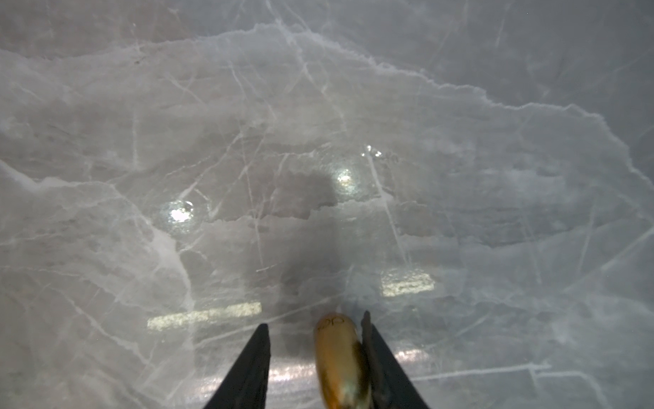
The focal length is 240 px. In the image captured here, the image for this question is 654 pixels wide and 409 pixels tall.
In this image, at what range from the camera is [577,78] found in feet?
0.354

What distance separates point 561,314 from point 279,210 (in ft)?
0.428

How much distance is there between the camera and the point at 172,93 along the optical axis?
4.12 inches

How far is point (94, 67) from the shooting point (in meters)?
0.104

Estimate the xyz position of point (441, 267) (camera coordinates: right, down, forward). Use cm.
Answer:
(5.0, 2.6, 10.9)

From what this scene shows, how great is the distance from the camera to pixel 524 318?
0.110m

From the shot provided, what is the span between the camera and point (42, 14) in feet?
0.337

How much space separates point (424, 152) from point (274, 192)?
0.069m

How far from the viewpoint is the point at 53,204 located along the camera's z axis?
0.105 m

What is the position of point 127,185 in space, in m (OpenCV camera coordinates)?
(-0.092, -0.008, 0.105)

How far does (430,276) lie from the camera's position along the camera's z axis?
0.109 m

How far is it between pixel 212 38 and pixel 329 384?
0.138 meters

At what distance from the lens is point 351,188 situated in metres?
0.107

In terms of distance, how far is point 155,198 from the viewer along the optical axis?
0.346 feet

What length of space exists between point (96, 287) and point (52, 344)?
3.3 centimetres

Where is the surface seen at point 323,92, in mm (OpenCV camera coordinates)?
(-2, -47, 106)

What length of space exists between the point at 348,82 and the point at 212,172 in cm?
7.2

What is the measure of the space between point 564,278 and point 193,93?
7.13 inches
